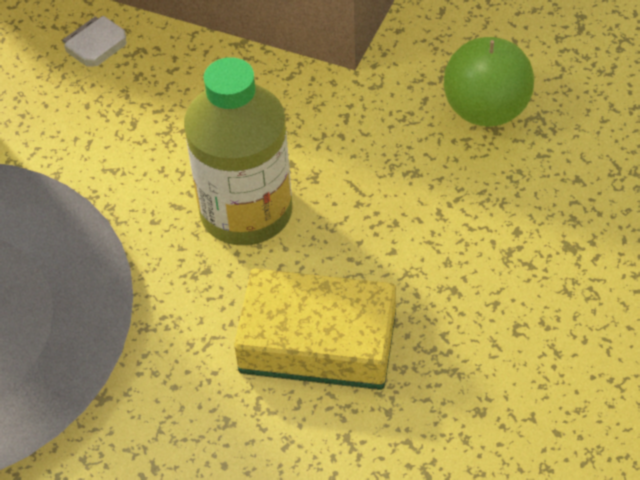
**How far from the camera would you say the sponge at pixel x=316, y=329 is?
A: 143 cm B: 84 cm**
B

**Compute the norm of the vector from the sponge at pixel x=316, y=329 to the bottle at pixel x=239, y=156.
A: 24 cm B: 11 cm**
B

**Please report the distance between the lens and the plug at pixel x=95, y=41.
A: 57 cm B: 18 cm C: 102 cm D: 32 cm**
C

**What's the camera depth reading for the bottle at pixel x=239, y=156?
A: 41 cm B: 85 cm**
B

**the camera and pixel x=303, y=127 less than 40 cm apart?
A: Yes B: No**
B

